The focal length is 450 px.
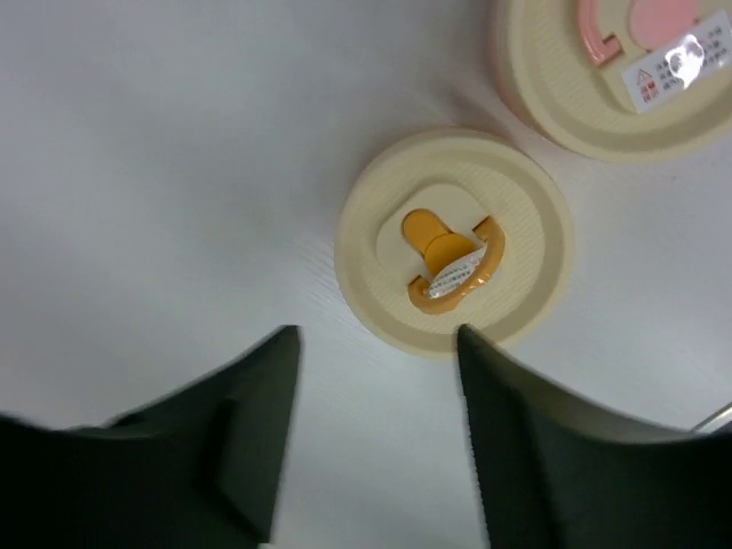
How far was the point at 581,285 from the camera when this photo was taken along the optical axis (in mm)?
284

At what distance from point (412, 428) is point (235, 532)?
27.2 cm

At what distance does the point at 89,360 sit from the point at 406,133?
0.292 m

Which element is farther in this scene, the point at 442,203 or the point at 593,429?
the point at 442,203

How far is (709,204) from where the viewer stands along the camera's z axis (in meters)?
0.258

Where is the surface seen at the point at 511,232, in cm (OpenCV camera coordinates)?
(6.6, -2.0, 21.1)

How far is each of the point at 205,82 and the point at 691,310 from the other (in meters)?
0.331

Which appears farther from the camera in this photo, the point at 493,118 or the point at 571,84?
the point at 493,118

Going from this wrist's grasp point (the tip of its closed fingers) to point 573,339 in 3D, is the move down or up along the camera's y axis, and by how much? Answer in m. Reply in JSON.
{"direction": "down", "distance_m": 0.024}

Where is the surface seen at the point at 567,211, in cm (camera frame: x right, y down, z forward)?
(9.0, -2.9, 20.3)

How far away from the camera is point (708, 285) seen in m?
0.277

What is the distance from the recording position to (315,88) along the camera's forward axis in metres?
0.250

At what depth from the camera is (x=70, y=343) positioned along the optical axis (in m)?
0.335

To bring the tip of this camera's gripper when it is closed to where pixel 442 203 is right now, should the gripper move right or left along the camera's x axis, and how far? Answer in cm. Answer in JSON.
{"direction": "right", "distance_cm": 3.1}

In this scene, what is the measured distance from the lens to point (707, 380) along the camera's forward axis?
0.305m

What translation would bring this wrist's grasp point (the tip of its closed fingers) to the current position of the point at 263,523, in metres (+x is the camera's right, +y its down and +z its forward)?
(-0.026, 0.039, -0.046)

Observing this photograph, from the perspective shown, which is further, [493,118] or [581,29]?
[493,118]

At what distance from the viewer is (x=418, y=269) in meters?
0.220

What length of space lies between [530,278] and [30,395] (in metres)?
0.395

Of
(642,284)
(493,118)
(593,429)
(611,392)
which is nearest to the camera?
(593,429)

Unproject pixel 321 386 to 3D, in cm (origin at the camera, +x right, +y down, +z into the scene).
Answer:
(-3.7, 8.2, 33.2)

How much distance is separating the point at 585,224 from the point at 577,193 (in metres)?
0.021

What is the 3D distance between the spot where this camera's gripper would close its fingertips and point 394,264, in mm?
76

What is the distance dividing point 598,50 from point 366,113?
4.76 inches

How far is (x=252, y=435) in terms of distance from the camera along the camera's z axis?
94 mm

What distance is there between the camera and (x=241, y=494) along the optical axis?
8.8 centimetres

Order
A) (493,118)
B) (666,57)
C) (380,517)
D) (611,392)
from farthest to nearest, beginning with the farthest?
(380,517)
(611,392)
(493,118)
(666,57)
